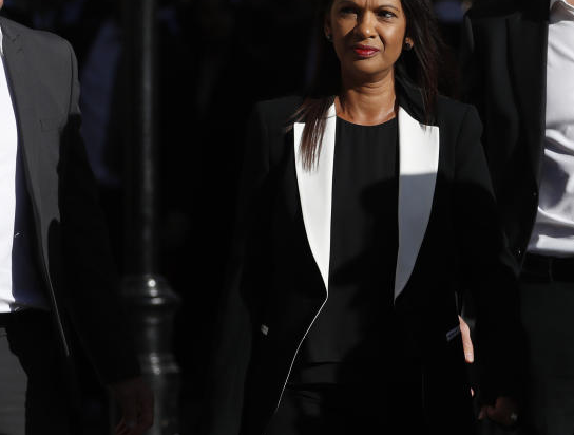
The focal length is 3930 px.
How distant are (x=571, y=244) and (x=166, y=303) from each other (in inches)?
138

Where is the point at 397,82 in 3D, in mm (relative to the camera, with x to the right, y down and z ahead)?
(274, -335, 9785)

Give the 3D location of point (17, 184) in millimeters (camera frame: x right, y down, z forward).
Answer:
(-657, -81, 9595)

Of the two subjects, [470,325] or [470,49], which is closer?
[470,49]

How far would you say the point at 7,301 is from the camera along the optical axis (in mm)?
9489

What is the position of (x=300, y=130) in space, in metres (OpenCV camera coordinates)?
(0.03, -0.21, 9.52)

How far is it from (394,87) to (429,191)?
0.41m

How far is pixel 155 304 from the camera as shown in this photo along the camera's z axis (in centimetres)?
1312

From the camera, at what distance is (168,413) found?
43.3 ft

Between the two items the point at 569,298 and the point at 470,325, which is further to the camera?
the point at 470,325

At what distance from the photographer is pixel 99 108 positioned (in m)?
18.3

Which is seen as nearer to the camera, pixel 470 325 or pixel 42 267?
pixel 42 267

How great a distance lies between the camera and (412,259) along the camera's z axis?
9.39 metres

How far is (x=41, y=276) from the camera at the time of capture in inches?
377

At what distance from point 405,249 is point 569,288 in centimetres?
63

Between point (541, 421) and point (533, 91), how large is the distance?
0.84m

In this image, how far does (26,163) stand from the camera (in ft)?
31.2

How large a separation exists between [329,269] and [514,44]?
43.7 inches

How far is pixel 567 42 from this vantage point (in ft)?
32.9

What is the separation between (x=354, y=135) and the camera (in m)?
9.56

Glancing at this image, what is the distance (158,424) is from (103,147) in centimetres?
564
